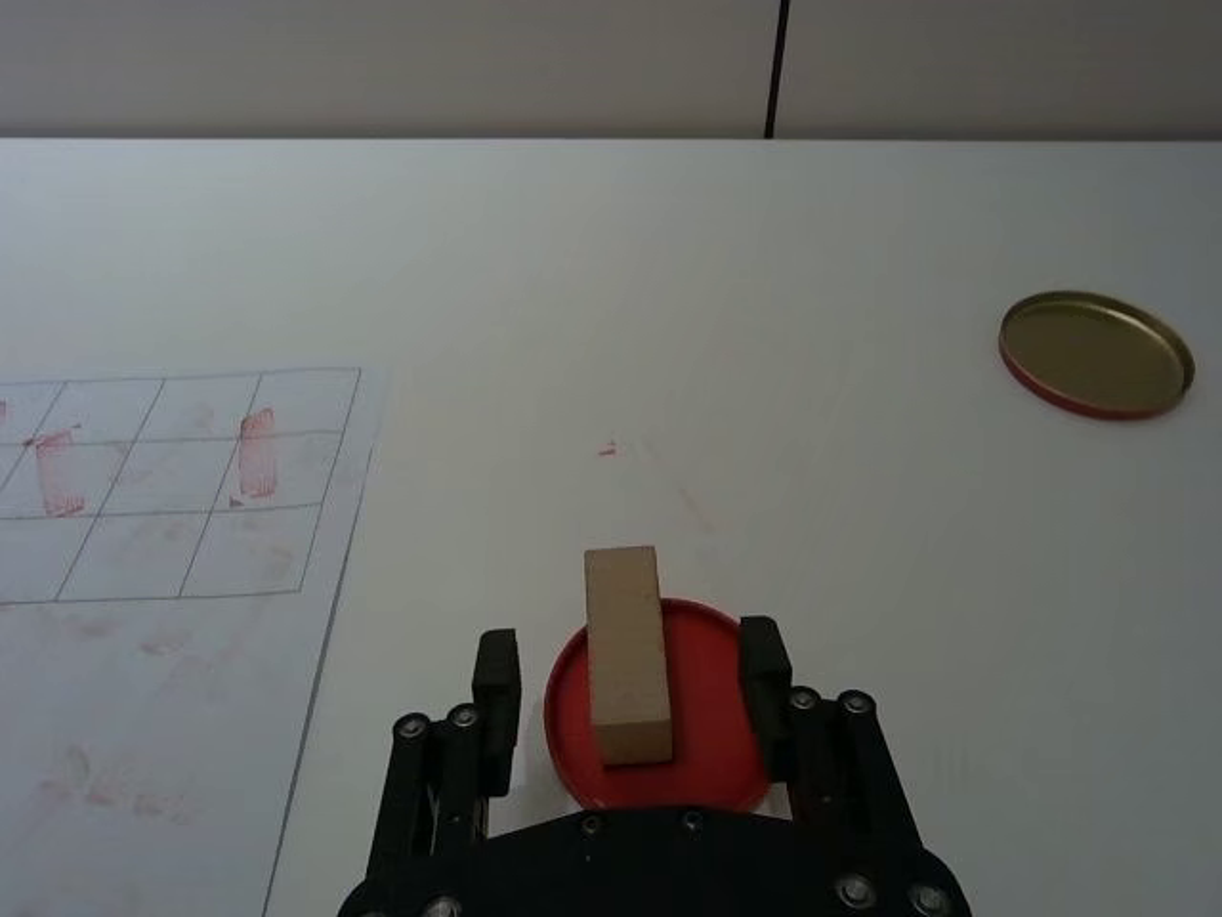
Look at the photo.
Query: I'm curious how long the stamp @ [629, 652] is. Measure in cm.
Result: 5cm
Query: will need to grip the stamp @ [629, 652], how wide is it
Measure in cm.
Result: 2cm
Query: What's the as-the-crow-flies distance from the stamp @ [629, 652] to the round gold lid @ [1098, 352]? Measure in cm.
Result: 23cm
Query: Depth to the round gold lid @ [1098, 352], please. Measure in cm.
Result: 29cm
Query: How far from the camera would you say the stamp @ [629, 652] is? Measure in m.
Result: 0.18m
